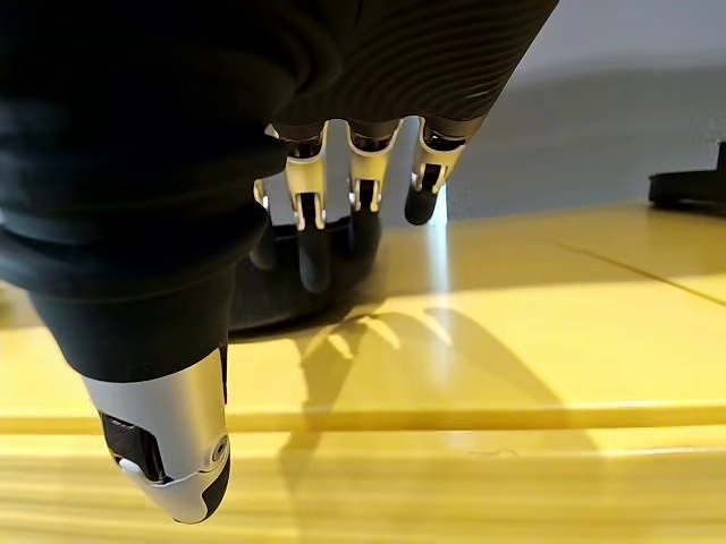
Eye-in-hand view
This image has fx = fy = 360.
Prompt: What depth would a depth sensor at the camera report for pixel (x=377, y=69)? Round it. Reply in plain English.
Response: Pixel (x=377, y=69) has a depth from the camera of 0.08m.

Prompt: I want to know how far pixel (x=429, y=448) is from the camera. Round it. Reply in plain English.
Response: Looking through the camera, pixel (x=429, y=448) is about 0.10m away.

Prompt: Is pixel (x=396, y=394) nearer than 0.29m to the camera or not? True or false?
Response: true

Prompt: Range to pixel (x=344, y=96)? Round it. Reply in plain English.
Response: The distance between the camera and pixel (x=344, y=96) comes out to 0.09m.

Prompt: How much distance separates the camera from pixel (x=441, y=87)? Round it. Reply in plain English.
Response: Pixel (x=441, y=87) is at a depth of 0.09m.

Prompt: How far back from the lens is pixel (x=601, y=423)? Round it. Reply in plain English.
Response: The z-distance from the camera to pixel (x=601, y=423) is 0.10m.

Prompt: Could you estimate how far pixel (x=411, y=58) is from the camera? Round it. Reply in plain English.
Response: The camera depth at pixel (x=411, y=58) is 0.08m.

